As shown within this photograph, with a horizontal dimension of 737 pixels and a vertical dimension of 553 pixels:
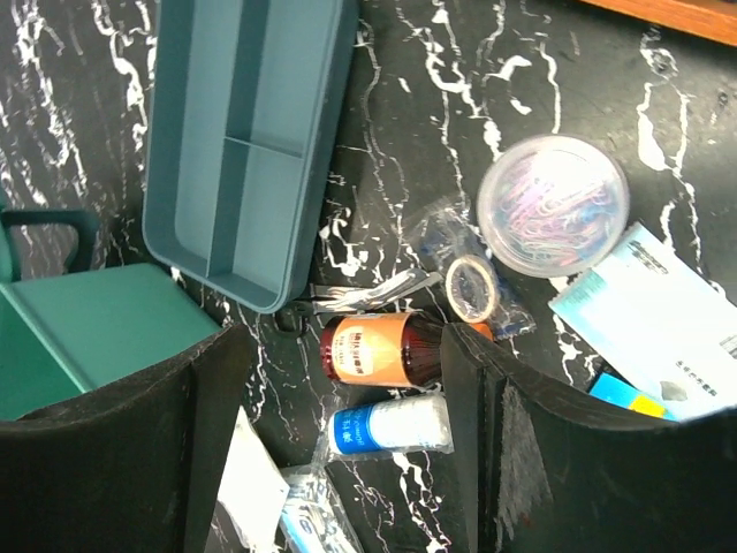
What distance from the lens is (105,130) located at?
42.1cm

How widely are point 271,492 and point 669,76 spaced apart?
37.4cm

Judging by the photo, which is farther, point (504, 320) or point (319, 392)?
point (319, 392)

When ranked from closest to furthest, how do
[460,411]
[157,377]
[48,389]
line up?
1. [157,377]
2. [460,411]
3. [48,389]

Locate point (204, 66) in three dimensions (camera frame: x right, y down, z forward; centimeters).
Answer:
(-12.3, -16.0, 33.6)

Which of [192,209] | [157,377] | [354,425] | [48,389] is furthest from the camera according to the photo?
[48,389]

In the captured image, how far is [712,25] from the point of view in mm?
168

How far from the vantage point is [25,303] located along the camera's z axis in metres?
0.308

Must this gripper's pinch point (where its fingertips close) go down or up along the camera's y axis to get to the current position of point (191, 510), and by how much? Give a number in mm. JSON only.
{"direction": "down", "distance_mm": 33}

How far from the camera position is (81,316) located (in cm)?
32.2

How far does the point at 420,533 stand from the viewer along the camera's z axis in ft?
1.058

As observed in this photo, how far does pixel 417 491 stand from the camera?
1.036 feet

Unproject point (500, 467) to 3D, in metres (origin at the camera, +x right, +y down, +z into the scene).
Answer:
(0.025, 0.036, 0.087)

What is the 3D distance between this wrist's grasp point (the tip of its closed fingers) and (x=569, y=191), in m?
0.118

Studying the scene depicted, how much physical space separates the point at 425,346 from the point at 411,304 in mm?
46

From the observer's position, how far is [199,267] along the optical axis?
35.2cm

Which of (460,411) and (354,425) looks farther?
(354,425)

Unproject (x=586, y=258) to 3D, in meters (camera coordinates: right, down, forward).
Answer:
(0.090, -0.009, 0.188)

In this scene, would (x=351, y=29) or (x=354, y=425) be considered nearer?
(x=351, y=29)

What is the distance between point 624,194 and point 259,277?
0.823 feet

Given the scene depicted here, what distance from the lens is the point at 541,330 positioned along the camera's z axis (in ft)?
0.822

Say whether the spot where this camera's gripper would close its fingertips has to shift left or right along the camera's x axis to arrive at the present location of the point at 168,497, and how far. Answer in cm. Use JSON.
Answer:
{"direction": "left", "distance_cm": 3.0}

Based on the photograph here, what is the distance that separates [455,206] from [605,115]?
0.270 ft

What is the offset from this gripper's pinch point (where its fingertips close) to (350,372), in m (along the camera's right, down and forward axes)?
(-0.003, 0.038, 0.120)

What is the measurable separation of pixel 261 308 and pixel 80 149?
0.299 m

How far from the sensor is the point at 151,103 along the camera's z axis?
0.336 m

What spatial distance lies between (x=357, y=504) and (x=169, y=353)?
0.183 meters
